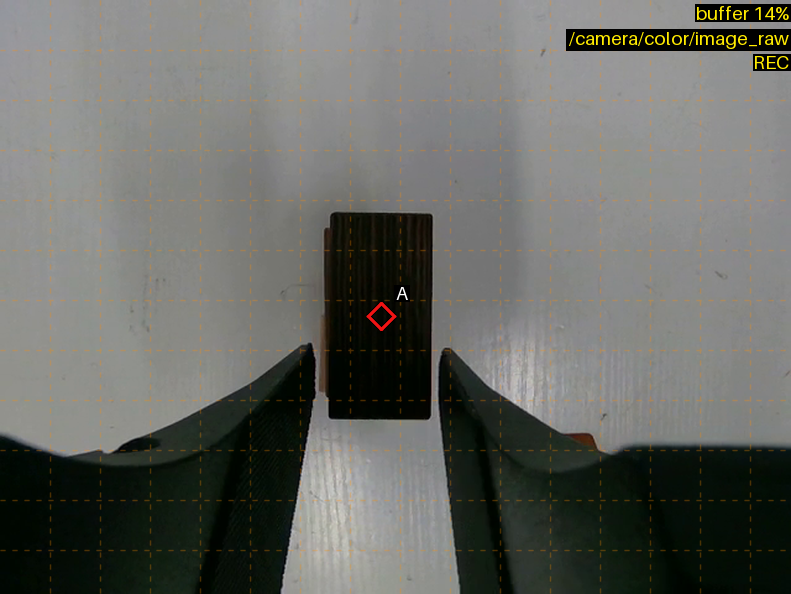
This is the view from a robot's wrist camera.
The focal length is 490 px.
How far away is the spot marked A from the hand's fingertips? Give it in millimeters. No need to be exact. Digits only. 17
